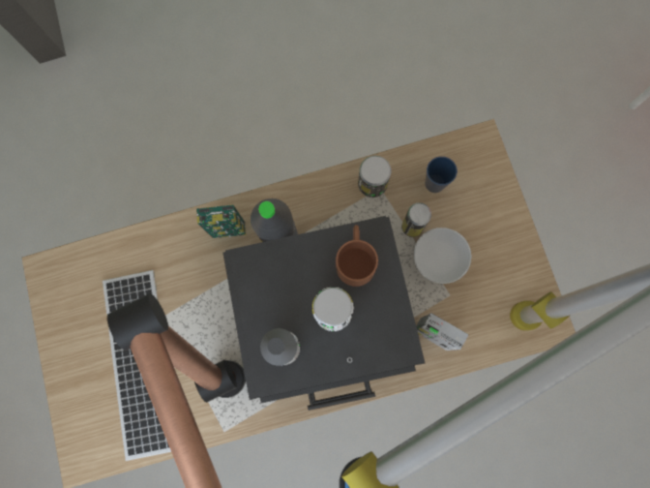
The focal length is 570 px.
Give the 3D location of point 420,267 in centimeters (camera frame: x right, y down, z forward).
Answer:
(22.7, 5.7, 137.8)

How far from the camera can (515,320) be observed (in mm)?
1341

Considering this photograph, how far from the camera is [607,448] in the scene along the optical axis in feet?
6.858

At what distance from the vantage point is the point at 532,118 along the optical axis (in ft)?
7.681

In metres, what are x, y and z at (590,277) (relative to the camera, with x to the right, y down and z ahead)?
(1.003, 0.126, 2.211)

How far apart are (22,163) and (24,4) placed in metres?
0.630

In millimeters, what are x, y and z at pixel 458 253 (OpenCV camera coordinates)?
(323, 22, 1397)

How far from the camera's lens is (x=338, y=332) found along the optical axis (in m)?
1.147

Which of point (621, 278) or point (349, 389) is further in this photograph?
point (349, 389)

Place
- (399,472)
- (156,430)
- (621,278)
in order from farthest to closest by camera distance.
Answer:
(156,430) → (621,278) → (399,472)

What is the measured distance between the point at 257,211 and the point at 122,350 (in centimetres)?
52.1

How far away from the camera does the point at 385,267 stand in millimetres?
1171

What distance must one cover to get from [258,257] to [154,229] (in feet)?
1.303

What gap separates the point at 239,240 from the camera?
1.426m

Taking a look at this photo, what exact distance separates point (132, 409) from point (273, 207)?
62.1 centimetres

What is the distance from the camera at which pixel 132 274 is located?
140.2cm

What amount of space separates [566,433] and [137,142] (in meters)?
2.007

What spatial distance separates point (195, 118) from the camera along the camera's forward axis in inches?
93.60

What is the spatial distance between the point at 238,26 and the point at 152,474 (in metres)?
1.855

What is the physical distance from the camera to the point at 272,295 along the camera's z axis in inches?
45.84

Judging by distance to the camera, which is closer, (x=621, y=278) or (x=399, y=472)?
(x=399, y=472)

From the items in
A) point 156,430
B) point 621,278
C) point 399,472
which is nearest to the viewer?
point 399,472
